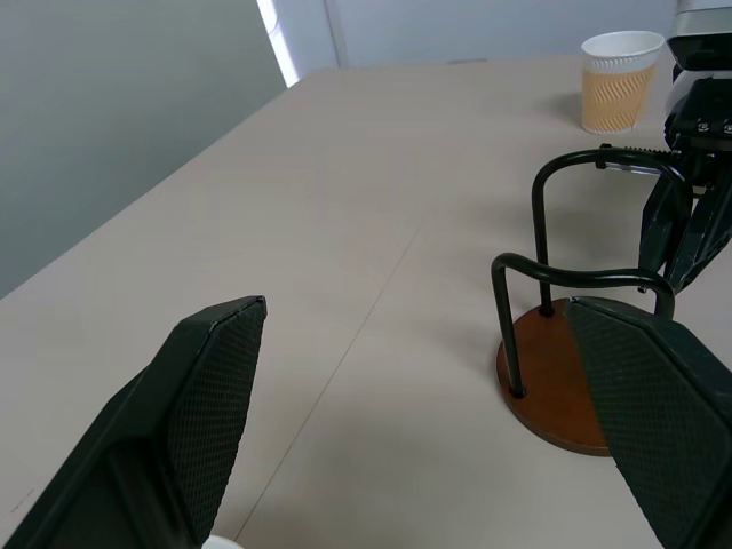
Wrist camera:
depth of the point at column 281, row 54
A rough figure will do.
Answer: roughly 92 cm
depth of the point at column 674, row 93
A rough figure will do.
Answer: roughly 23 cm
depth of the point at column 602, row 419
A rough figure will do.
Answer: roughly 9 cm
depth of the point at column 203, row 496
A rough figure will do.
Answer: roughly 7 cm
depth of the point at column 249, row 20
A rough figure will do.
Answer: roughly 86 cm
